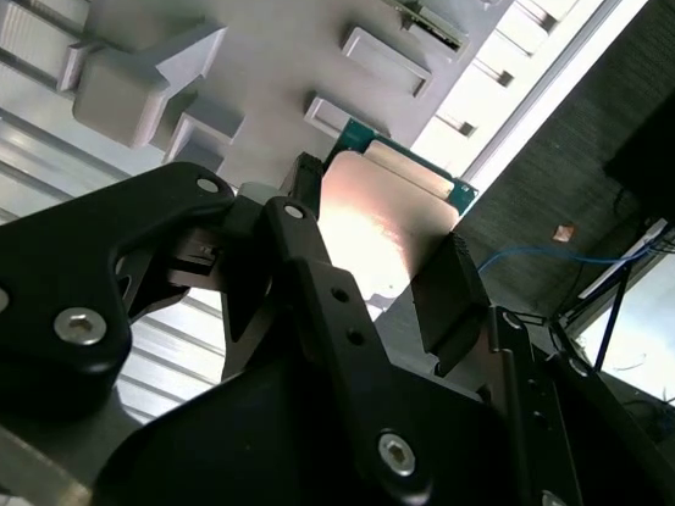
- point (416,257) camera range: 0.155 m
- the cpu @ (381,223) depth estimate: 0.148 m
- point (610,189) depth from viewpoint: 1.266 m
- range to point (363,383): 0.072 m
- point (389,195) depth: 0.145 m
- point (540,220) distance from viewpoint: 1.317 m
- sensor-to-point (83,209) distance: 0.084 m
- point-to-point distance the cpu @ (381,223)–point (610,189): 1.330 m
